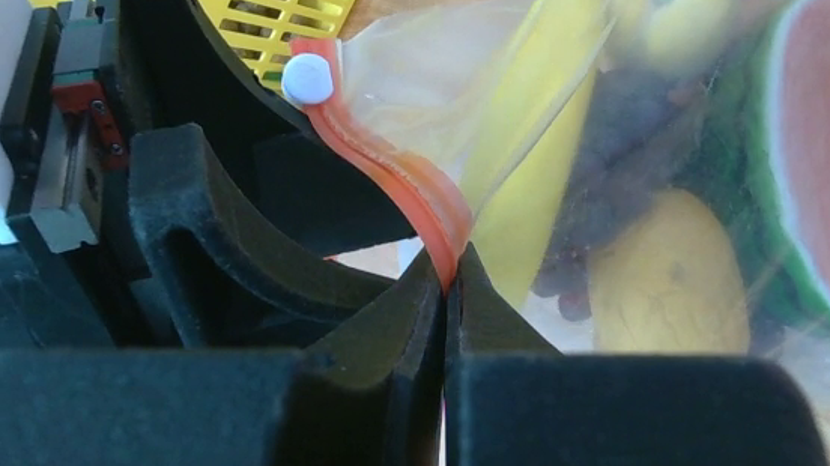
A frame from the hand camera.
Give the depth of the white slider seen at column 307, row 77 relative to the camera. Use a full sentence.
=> The depth at the white slider seen at column 307, row 77 is 177 mm.
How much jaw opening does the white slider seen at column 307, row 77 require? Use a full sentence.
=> A gripper closing on the white slider seen at column 307, row 77 needs an opening of about 15 mm.
